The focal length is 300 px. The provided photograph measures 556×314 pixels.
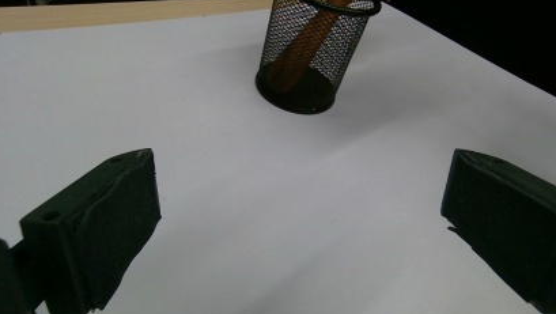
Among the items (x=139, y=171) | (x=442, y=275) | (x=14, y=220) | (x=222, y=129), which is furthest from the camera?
(x=222, y=129)

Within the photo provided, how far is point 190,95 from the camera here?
0.260 metres

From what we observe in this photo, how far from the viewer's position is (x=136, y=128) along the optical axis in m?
0.220

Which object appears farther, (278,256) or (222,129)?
(222,129)

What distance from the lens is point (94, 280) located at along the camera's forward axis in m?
0.062

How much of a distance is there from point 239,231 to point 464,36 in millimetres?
604

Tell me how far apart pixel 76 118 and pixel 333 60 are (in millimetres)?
200

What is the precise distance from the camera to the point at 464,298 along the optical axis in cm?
18.3

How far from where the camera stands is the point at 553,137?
1.156ft

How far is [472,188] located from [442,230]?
16.1 centimetres

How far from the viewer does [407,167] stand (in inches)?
10.10

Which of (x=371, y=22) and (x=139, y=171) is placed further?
(x=371, y=22)

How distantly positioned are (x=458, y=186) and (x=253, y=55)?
28.6 centimetres

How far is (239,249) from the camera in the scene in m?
0.174

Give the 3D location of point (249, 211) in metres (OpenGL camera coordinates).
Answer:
(-0.019, -0.036, -0.193)

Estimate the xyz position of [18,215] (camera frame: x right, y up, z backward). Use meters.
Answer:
(-0.140, -0.032, -0.159)

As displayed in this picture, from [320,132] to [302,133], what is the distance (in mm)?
17

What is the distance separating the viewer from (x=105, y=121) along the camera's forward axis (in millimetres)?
218

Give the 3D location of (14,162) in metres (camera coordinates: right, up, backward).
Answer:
(-0.160, -0.003, -0.179)

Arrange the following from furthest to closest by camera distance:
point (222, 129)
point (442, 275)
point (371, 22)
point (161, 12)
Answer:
point (371, 22) > point (161, 12) > point (222, 129) > point (442, 275)

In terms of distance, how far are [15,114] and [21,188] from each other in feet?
0.221

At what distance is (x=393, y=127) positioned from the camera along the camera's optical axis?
29.5cm

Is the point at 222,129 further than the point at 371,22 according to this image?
No
